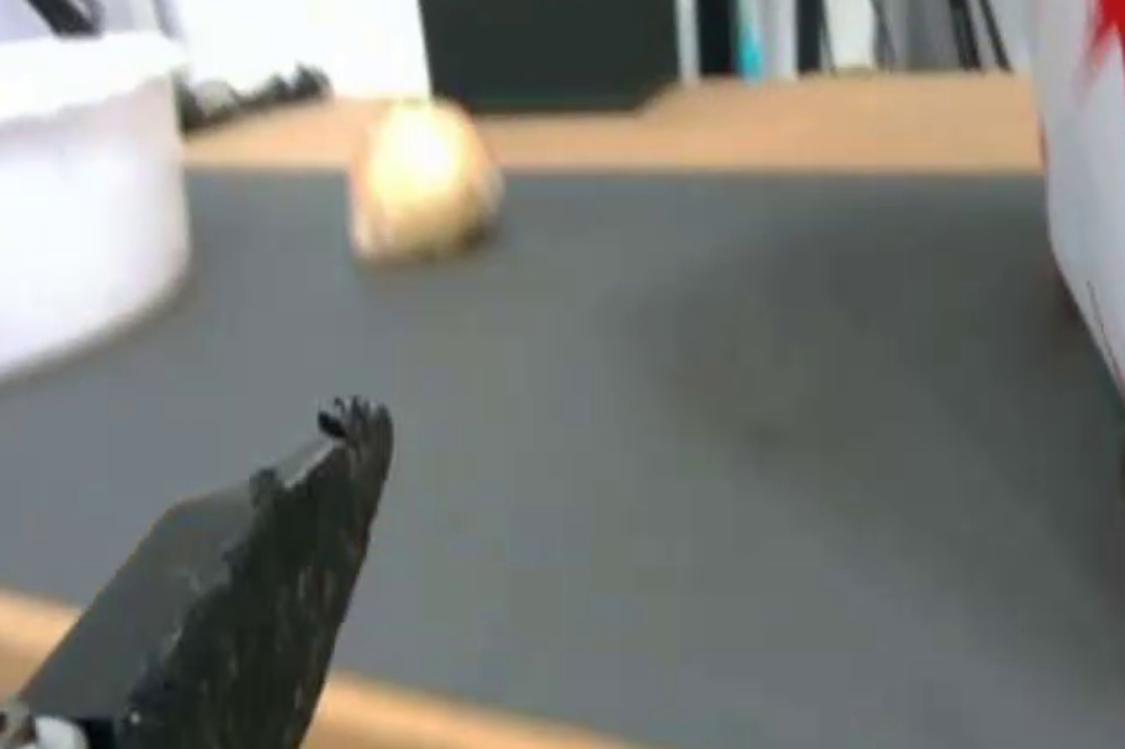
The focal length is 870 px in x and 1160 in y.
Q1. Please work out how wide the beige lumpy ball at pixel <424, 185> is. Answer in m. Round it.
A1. 0.08 meters.

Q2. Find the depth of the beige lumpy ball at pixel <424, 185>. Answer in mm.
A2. 462 millimeters.

